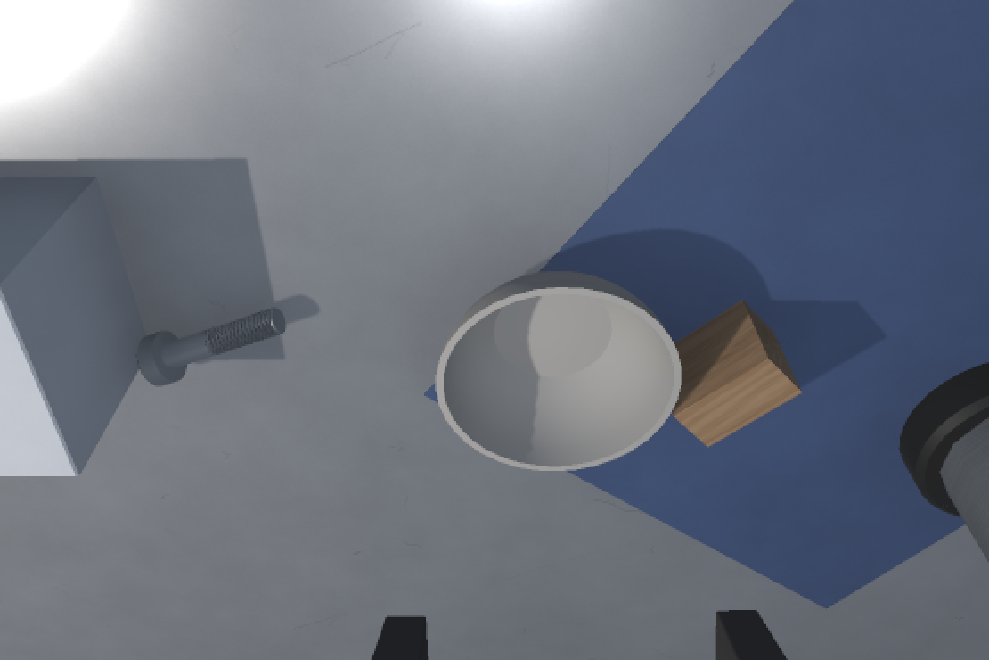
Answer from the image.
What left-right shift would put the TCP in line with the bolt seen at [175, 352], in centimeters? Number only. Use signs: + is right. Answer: -15.2
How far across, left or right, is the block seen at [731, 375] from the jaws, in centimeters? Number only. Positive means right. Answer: +7.7
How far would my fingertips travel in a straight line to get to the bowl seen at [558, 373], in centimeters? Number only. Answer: 20.3
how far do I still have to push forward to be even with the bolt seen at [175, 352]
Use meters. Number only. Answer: 0.181
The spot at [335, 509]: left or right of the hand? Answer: left
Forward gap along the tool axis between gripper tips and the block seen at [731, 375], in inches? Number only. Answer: 6.5
